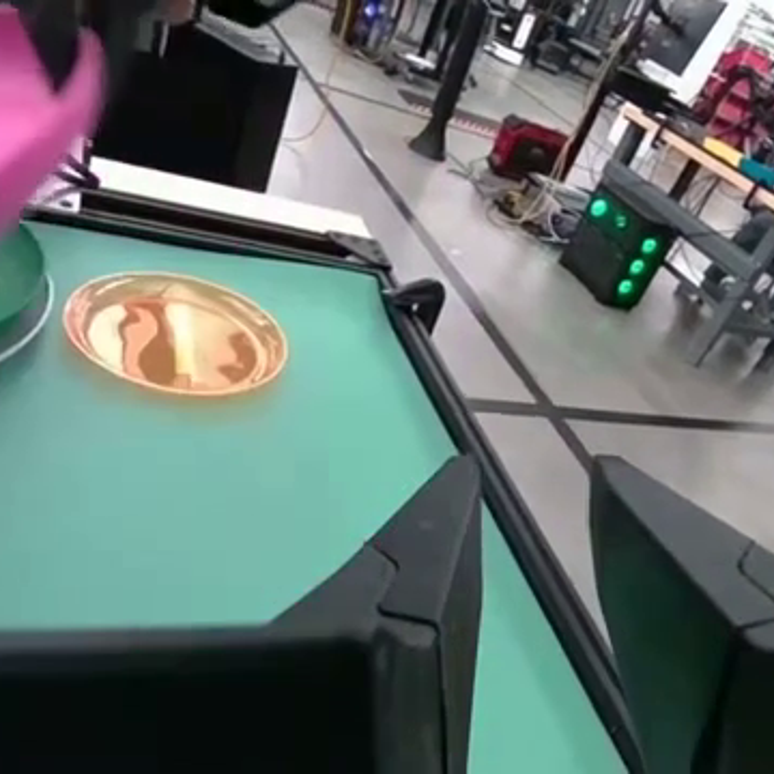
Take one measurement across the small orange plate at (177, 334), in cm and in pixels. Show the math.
Physical span ≈ 15.9 cm
Edges: (64, 324), (285, 344)
Apparent span = √((285 − 64)² + (344 − 324)²) = 222 px
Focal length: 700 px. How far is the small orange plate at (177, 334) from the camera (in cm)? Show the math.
Depth = focal length × physical span / apparent span = 700 × 15.9 / 222 = 50.1 cm
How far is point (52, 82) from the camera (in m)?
0.27
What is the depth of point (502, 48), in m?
5.59
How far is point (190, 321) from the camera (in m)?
0.56
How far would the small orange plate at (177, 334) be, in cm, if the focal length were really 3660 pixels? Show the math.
Depth = focal length × physical span / apparent span = 3660 × 15.9 / 222 = 262.1 cm
